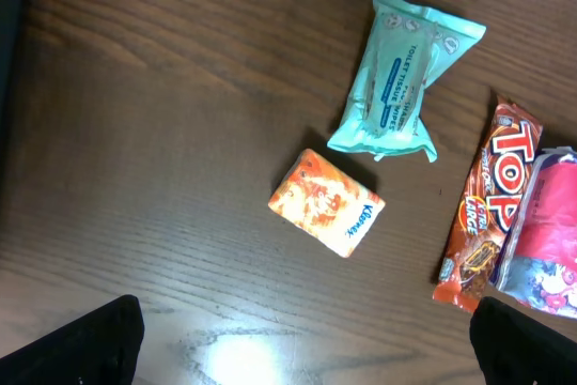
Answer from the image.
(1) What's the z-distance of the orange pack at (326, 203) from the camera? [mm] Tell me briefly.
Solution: Approximately 257 millimetres.
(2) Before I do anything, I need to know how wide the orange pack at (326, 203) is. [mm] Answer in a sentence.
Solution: It measures about 52 millimetres.
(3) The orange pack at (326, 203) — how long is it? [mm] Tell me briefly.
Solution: Approximately 75 millimetres.
